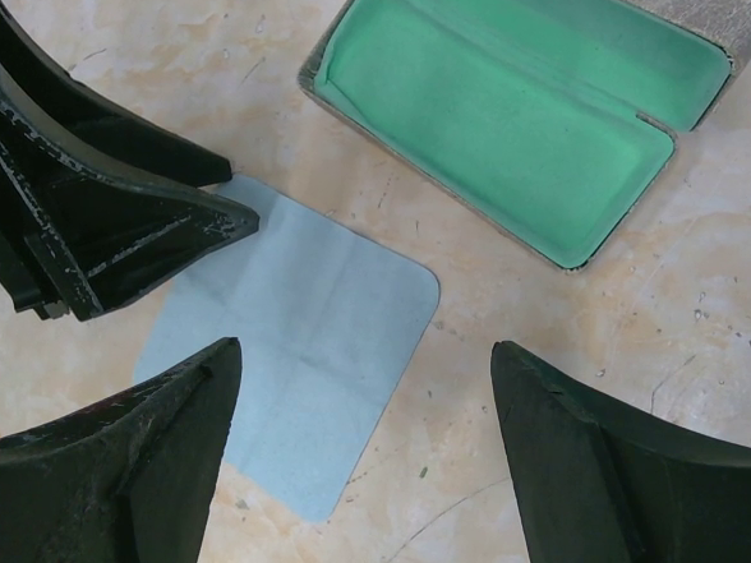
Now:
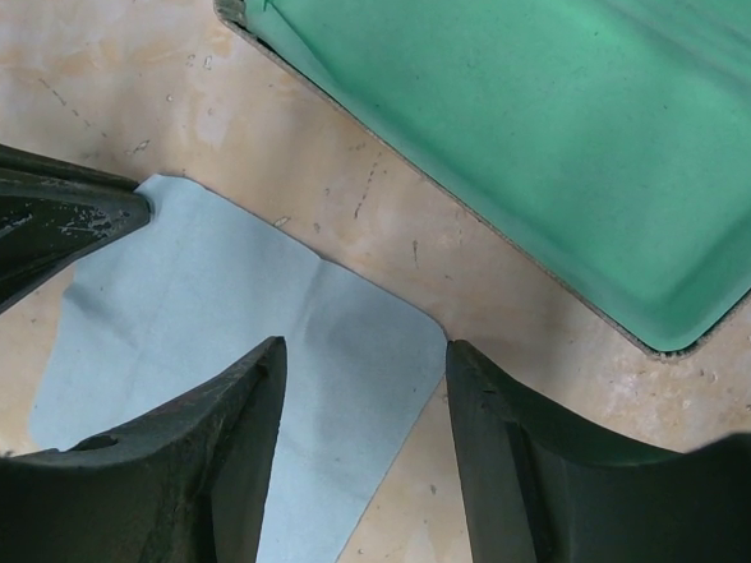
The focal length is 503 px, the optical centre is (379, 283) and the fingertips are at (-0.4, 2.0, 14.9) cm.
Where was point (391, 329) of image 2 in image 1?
[401, 280]
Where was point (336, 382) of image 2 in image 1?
[363, 320]
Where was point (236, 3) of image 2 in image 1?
[309, 80]
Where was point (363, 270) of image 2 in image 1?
[383, 241]
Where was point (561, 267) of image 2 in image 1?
[511, 228]
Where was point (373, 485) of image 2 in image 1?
[387, 395]
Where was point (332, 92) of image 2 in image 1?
[367, 127]
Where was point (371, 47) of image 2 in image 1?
[390, 104]
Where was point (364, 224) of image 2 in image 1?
[384, 211]
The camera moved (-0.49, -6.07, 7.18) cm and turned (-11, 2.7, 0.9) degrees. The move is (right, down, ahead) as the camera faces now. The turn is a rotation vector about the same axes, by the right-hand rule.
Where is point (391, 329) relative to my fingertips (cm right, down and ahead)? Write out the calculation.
Same point in image 1: (401, 280)
Lens distortion: small
Without the rotation = (401, 280) rotated by (11, -2.7, -0.9) degrees = (377, 182)
Disparity in y = 182 − 329 = -147 px
Pixels from centre = 182 − 283 = -101 px
Depth = (focal length × move down − pixels from centre × move ahead) / disparity = (503 × (-6.07) − (-101) × 7.18) / (-147) = (-3053.21 − (-725.18)) / (-147) = -2328.03 / (-147) = 15.8 cm
Right of the camera = (x − centre x) × depth / focal length = (391 − 379) × 15.8 / 503 = 0.4 cm
Down from the camera = (y − centre y) × depth / focal length = (329 − 283) × 15.8 / 503 = 1.4 cm
Offset = (right, down, depth) − fingertips = (0.4, 1.4, 15.8) − (-0.4, 2.0, 14.9) = (0.8, -0.6, 0.9) cm
If I closed now, would that point be between the fingertips? maybe
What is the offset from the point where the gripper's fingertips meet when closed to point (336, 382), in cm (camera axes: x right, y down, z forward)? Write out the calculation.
Same point in image 1: (363, 320)
Lens distortion: small
Without the rotation = (363, 320) rotated by (11, -2.7, -0.9) degrees = (339, 223)
Disparity in y = 223 − 382 = -159 px
Pixels from centre = 223 − 283 = -60 px
Depth = (focal length × move down − pixels from centre × move ahead) / disparity = (503 × (-6.07) − (-60) × 7.18) / (-159) = (-3053.21 − (-430.8)) / (-159) = -2622.41 / (-159) = 16.5 cm
Right of the camera = (x − centre x) × depth / focal length = (336 − 379) × 16.5 / 503 = -1.4 cm
Down from the camera = (y − centre y) × depth / focal length = (382 − 283) × 16.5 / 503 = 3.2 cm
Offset = (right, down, depth) − fingertips = (-1.4, 3.2, 16.5) − (-0.4, 2.0, 14.9) = (-1.0, 1.2, 1.6) cm
If I closed now, would that point be between the fingertips? no
